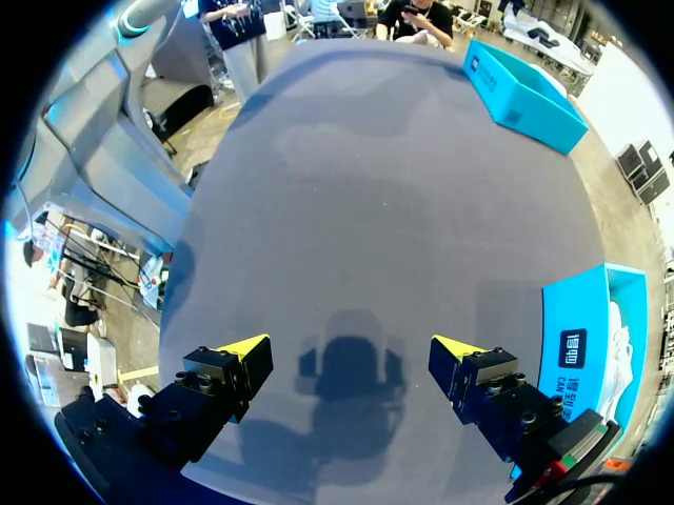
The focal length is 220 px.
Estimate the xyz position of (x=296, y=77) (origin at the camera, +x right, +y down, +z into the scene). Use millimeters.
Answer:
(-157, -517, 459)

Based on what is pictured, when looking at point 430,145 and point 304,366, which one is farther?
point 430,145

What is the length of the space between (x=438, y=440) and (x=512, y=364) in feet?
0.87

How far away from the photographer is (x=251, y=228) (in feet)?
1.02

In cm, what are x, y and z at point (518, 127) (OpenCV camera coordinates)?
(42.7, -33.5, 36.9)

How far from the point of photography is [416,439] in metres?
0.22

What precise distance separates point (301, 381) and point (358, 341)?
91 mm

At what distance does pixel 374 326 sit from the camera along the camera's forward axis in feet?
0.88

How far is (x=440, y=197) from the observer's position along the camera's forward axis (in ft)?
1.05

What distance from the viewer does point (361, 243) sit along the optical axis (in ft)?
0.99

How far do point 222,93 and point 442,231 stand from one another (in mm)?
2940

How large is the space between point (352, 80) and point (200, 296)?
1.948 ft

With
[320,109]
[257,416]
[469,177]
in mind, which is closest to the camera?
[257,416]

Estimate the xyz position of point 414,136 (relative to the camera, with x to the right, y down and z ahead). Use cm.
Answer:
(12.0, -23.4, 36.4)

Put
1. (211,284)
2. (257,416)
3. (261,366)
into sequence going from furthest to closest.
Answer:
1. (211,284)
2. (257,416)
3. (261,366)

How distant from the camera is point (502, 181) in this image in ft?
1.09

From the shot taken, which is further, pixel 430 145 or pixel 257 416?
pixel 430 145

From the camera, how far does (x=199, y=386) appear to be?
0.183 feet

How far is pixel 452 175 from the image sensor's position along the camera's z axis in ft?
1.10

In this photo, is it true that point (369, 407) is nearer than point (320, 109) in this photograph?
Yes

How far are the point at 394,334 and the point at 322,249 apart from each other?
146 millimetres

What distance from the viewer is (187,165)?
1.38m

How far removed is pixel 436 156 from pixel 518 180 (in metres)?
0.19
